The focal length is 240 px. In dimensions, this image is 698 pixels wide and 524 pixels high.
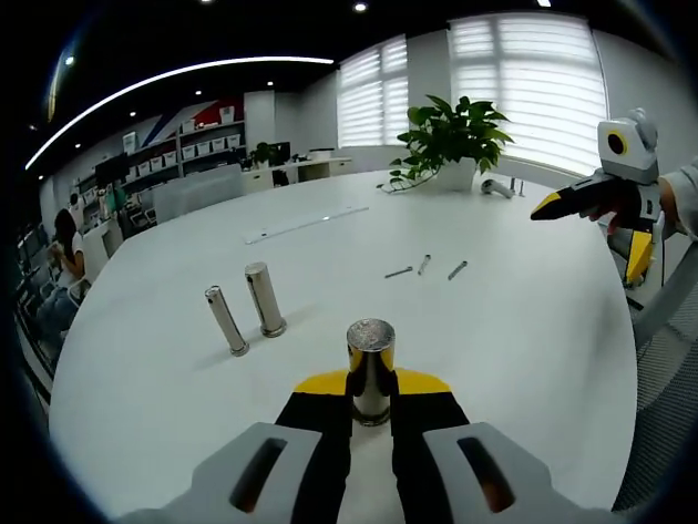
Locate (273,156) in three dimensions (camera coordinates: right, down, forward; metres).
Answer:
(-1.068, -1.451, 2.890)

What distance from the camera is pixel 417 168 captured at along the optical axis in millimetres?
707

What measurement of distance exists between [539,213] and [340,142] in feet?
13.809

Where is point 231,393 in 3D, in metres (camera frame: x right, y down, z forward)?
(-0.089, 0.096, 0.137)

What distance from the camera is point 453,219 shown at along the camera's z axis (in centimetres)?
45.2

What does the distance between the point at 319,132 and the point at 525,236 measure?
469.3 cm

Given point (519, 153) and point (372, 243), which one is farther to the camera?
point (519, 153)

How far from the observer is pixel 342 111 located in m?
3.508

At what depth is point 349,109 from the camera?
3.369m

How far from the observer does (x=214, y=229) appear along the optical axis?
502mm

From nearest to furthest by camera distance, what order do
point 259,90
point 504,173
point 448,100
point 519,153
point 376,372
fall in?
point 376,372 < point 519,153 < point 504,173 < point 448,100 < point 259,90

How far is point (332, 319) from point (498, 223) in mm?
432

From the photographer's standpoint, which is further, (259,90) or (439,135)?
(259,90)

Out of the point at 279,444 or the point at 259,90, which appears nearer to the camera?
the point at 279,444

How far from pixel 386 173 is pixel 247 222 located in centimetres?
83.8

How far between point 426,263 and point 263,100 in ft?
18.014

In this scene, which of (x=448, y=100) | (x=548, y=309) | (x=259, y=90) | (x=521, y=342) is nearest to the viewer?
(x=521, y=342)

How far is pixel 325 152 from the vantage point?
11.045ft

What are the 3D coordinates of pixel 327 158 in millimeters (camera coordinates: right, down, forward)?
(-321, -1451, 3071)

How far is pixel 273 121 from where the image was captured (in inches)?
169.03

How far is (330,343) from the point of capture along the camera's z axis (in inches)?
7.21

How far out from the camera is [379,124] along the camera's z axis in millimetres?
3014

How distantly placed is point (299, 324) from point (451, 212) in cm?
45.2
